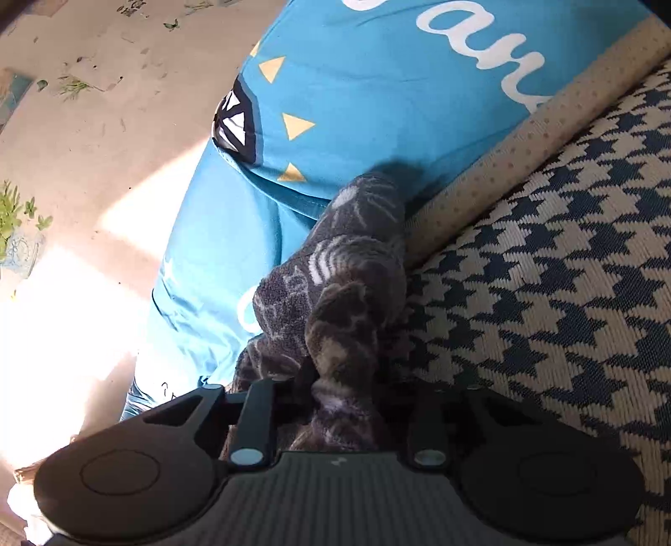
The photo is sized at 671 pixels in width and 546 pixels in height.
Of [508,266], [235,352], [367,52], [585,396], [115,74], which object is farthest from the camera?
[115,74]

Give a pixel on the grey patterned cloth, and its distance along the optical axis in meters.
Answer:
[344, 303], 0.103 meters

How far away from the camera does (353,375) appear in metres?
0.091

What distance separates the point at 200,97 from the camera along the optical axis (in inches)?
31.43

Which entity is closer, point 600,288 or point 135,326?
point 600,288

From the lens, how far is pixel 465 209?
15.6 cm

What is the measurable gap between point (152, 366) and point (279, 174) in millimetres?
486

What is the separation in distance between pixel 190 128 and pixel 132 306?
1.864ft

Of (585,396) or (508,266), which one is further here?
(508,266)

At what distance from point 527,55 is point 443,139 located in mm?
78

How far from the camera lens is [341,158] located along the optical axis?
189 millimetres

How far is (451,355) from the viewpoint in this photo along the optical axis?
131 millimetres

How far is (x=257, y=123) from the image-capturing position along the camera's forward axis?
0.632 feet

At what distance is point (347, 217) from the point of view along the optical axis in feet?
0.458

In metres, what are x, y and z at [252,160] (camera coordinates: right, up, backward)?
(-0.062, 0.096, -0.208)

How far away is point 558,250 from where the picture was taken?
0.331ft

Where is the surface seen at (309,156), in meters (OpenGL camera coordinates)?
(-0.019, 0.090, -0.195)

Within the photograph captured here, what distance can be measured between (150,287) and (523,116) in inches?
36.64
